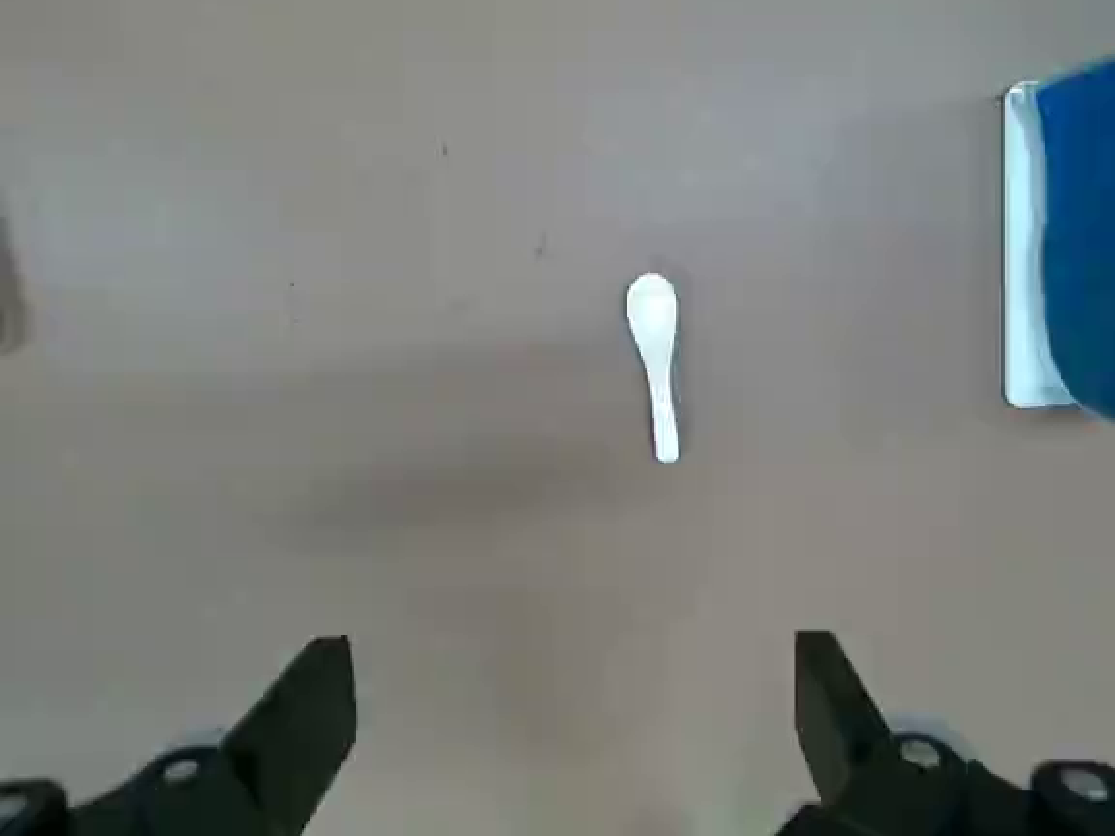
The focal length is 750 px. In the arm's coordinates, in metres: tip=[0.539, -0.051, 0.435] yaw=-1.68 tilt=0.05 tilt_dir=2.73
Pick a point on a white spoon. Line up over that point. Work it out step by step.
White spoon: pixel (651, 295)
Spot straight below the gripper: (621, 354)
Error right in the image ≈ 0.023 m
Error up in the image ≈ 0.046 m
Image right, in the arm's axes = (cos(yaw), sin(yaw)) = (cos(-1.68), sin(-1.68)) = (-0.109, -0.994)
Image up, in the arm's axes = (-sin(yaw), cos(yaw)) = (0.994, -0.109)
Move = error right × image right + error up × image up = 0.023 × (-0.109, -0.994) + 0.046 × (0.994, -0.109) = (0.043, -0.028) m
Target = tip + move = (0.539, -0.051) + (0.043, -0.028) = (0.582, -0.079) m
Length of the move = √(0.043² + (-0.028)²) = 0.051 m
Lined up before moving (within 0.02 m)? 0.051 ≥ 0.02, so no
